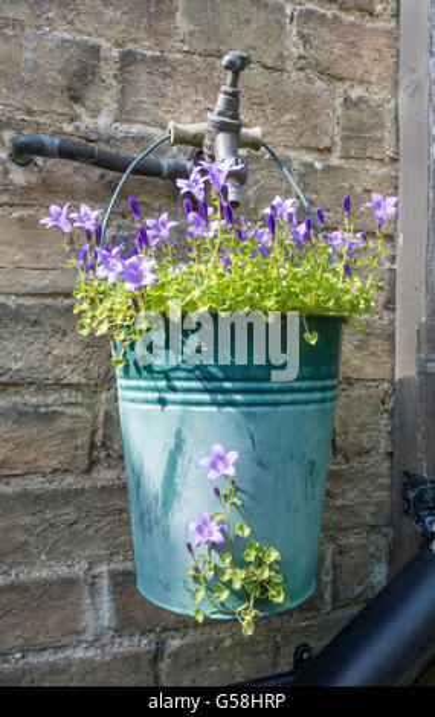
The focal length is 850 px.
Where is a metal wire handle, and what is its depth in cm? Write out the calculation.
Position in the image: (125, 179)
Edges: (101, 243), (164, 135)
Size in the image = sqrt((164 - 101)**2 + (243 - 135)**2) = 125 px
True size ~ 10.8 cm
Distance = focal length * true size / size in the image = 850 * 10.8 / 125 = 73.4 cm
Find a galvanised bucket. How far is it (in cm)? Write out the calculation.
Position in the image: (263, 462)
Edges: (150, 600), (321, 316)
Size in the image = sqrt((321 - 150)**2 + (600 - 316)**2) = 332 px
True size ~ 25.4 cm
Distance = focal length * true size / size in the image = 850 * 25.4 / 332 = 65.0 cm
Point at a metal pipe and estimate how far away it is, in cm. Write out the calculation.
Position in the image: (93, 156)
Edges: (12, 144), (188, 173)
Size in the image = sqrt((188 - 12)**2 + (173 - 144)**2) = 178 px
True size ~ 15.9 cm
Distance = focal length * true size / size in the image = 850 * 15.9 / 178 = 75.9 cm
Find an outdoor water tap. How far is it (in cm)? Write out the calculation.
Position in the image: (223, 127)
Edges: (229, 52), (229, 202)
Size in the image = 202 - 52 = 150 px
True size ~ 12.7 cm
Distance = focal length * true size / size in the image = 850 * 12.7 / 150 = 72.0 cm
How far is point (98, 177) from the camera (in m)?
0.80
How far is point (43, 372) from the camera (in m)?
0.78
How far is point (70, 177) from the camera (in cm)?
79.4
